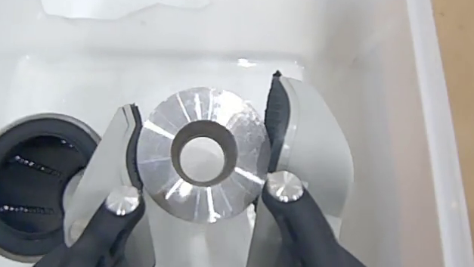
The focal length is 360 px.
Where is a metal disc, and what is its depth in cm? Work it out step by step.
Pixel: (214, 114)
Edge pixels: (190, 220), (215, 88)
Size in the image = √((215 − 190)² + (220 − 88)²) = 134 px
Real size ≈ 4.1 cm
Distance = focal length × real size / size in the image = 360 × 4.1 / 134 = 11.0 cm
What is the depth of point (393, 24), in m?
0.127
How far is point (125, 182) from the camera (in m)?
0.097
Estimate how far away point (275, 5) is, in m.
0.172
